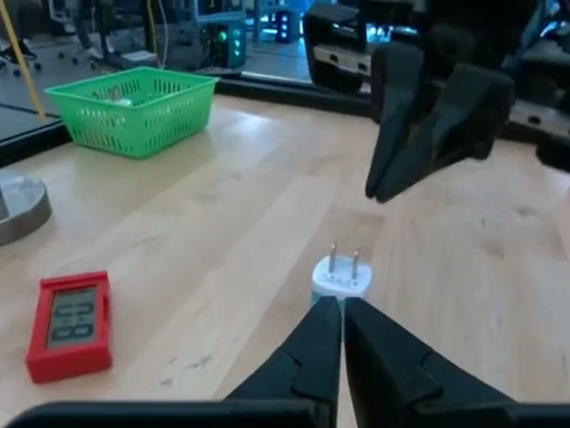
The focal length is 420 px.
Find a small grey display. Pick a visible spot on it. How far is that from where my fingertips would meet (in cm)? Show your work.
Where the fingertips would meet: pixel (340, 311), depth ≈ 11.0 cm
Small grey display: pixel (71, 330), depth ≈ 20.5 cm
Ahead = object depth - fingertip depth = 20.5 - 11.0 = 9.5 cm
Right of the fingertips ≈ -12.3 cm
Down from the fingertips ≈ 2.6 cm
Total distance = √(ahead² + right² + down²) = √(9.5² + (-12.3)² + 2.6²) = 15.8 cm
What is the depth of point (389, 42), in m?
0.215
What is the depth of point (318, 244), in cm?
30.6
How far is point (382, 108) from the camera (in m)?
0.211
